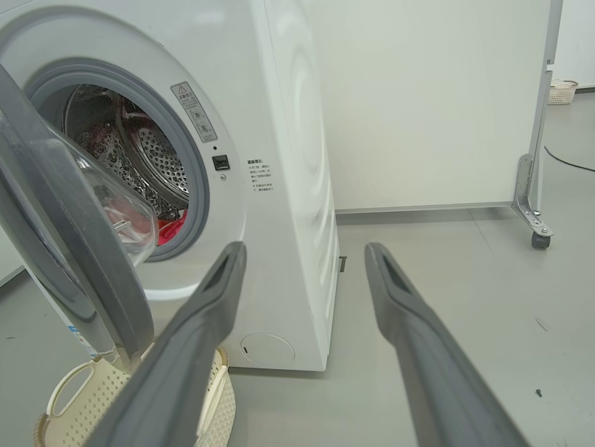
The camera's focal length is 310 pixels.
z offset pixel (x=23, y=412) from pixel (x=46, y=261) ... 0.121 m
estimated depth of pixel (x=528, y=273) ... 0.742 m
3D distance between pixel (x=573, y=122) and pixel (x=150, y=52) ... 2.060 m
